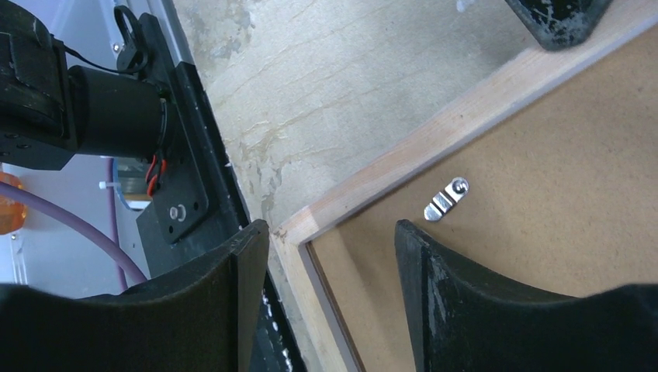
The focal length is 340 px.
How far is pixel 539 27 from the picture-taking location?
0.104m

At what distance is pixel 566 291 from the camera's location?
4.63 inches

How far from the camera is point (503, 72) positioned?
12.0 cm

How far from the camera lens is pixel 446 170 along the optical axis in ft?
0.469

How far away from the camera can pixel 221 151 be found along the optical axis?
0.255 meters

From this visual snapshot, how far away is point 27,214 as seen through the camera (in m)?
0.545

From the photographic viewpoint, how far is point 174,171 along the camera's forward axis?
0.861 feet

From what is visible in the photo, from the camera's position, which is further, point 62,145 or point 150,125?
point 150,125

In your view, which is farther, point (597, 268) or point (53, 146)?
point (53, 146)

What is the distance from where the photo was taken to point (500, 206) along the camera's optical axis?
130mm

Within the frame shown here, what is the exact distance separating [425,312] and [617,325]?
6.8cm

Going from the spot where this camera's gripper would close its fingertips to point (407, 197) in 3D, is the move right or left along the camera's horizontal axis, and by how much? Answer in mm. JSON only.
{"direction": "right", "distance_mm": 35}

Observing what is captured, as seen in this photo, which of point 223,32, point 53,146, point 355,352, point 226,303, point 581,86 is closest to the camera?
point 226,303

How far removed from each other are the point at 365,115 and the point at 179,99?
0.557ft

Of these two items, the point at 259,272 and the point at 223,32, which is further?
the point at 223,32

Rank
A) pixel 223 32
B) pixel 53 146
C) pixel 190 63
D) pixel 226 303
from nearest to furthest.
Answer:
pixel 226 303
pixel 53 146
pixel 223 32
pixel 190 63

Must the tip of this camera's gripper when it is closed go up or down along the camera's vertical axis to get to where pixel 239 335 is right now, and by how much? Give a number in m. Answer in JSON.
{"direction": "down", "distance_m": 0.029}

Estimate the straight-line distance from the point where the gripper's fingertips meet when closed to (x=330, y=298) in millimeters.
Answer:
50

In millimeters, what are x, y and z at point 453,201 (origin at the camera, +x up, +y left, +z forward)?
(-4, -49, 141)

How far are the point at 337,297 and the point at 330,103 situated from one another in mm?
106

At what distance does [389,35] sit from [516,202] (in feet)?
0.334

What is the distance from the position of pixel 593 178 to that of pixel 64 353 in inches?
5.64

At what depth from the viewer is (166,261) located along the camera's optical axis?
0.280 meters

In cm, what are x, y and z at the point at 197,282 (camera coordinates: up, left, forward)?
(-2.1, 3.2, 7.9)

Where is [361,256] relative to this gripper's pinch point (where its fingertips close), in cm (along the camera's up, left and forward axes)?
(-1.7, -1.4, 1.8)

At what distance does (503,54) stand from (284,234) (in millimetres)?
134

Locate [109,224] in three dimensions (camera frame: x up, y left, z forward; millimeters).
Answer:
(-33, 232, 342)
